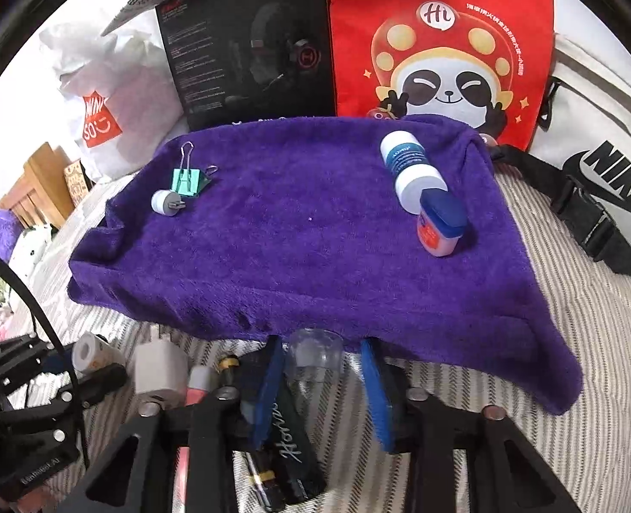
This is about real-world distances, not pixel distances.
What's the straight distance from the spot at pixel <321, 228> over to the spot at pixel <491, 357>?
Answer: 5.2in
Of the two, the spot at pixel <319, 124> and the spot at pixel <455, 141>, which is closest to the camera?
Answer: The spot at pixel <455, 141>
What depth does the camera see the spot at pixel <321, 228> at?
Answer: 7.1in
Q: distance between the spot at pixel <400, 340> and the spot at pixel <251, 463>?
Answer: 3.3in
